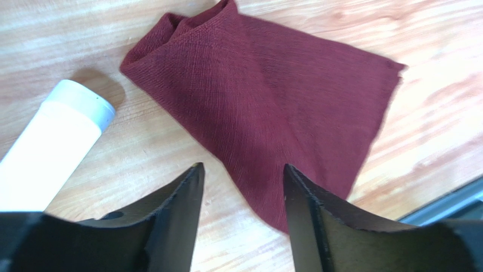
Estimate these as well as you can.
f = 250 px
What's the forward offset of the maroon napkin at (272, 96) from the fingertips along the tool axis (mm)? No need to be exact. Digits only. 55
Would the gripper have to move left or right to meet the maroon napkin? right
